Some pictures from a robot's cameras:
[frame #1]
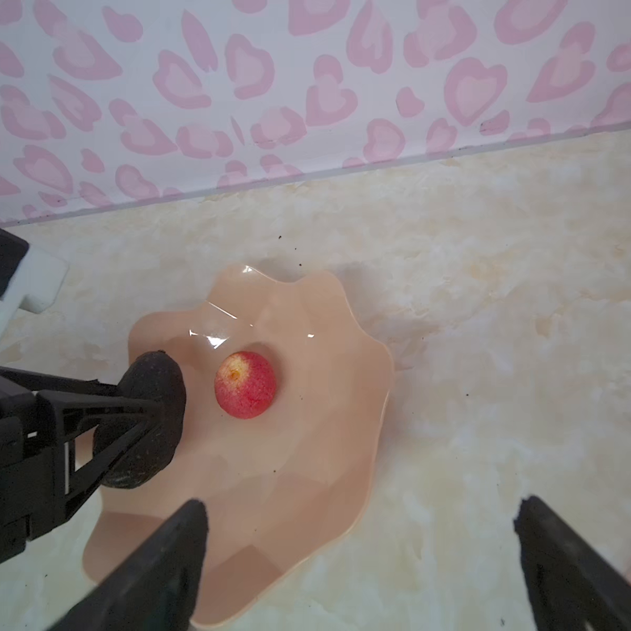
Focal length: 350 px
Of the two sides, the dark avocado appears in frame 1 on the left.
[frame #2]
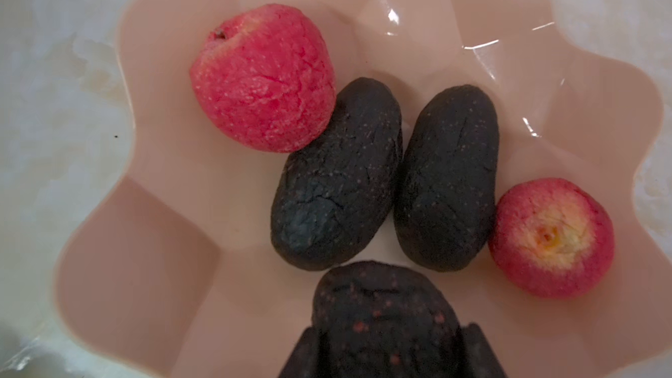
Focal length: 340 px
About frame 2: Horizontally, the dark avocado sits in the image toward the right.
